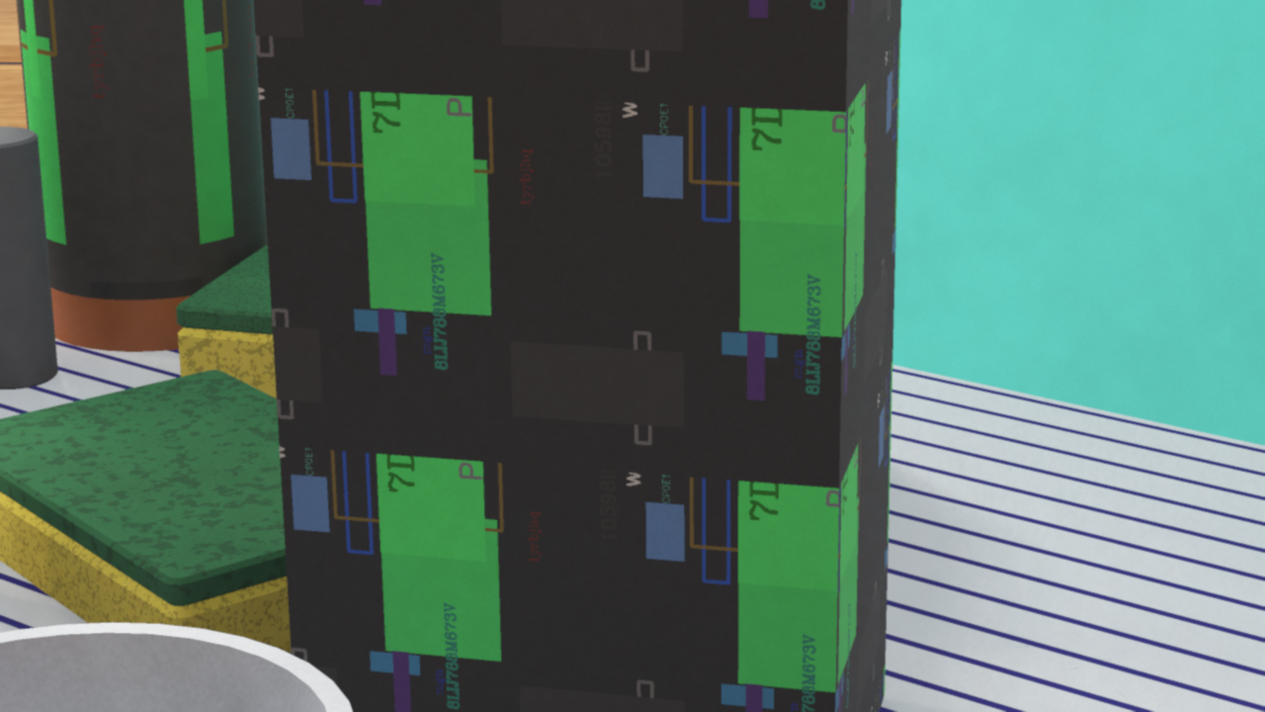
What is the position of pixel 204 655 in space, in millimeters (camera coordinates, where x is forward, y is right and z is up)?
(321, -55, -38)

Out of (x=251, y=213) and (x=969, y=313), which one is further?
(x=969, y=313)

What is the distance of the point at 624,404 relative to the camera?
407mm

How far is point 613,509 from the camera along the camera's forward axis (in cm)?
41.3

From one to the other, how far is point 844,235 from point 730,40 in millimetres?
35

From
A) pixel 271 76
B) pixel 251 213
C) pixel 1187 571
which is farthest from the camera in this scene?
pixel 251 213

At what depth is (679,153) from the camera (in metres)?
0.391

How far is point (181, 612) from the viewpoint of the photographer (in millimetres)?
486

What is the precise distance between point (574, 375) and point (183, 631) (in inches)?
4.03

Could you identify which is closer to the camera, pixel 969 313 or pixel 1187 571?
pixel 1187 571

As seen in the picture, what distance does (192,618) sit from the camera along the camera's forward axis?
486 mm

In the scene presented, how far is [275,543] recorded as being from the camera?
50.0cm

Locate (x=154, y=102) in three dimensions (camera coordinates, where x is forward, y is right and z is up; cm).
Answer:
(67.3, -12.9, 6.8)

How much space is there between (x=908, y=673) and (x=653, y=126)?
153 mm

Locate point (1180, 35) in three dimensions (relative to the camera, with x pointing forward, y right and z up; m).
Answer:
(0.859, 0.188, 0.110)

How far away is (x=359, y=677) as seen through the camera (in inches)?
17.09

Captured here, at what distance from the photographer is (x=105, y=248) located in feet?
2.249

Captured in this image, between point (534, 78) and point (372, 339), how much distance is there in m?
0.053

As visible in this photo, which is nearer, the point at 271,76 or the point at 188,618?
the point at 271,76

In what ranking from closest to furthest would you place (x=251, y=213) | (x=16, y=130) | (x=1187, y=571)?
(x=1187, y=571)
(x=16, y=130)
(x=251, y=213)

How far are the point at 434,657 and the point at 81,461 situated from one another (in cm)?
14.6

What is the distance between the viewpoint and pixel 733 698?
41.9 cm

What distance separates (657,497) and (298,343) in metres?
0.065
